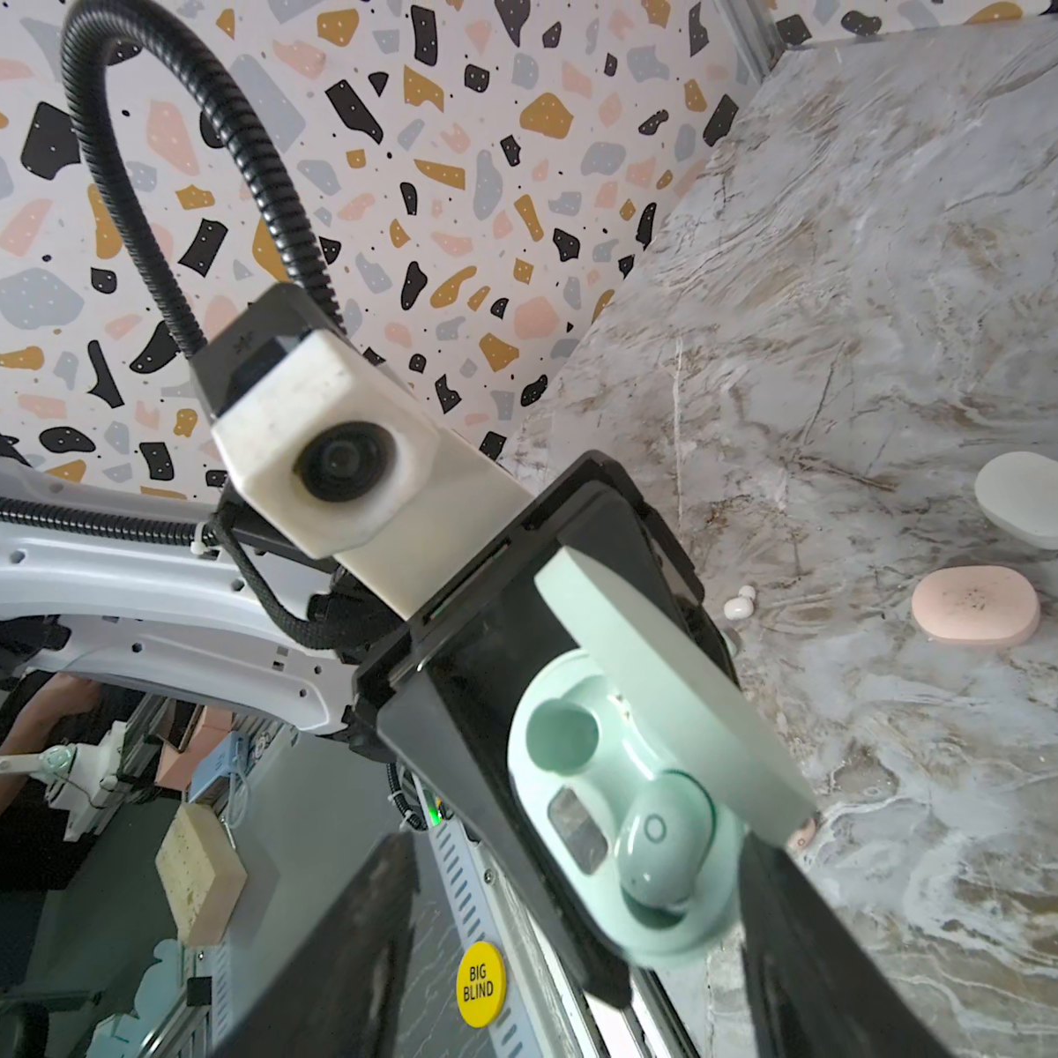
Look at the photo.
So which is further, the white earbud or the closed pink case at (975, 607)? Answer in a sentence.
Comparing the closed pink case at (975, 607) and the white earbud, the more distant object is the white earbud.
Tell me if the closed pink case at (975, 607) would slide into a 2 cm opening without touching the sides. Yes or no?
no
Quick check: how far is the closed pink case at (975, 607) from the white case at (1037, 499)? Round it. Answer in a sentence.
Between the closed pink case at (975, 607) and the white case at (1037, 499), the distance is 7 cm.
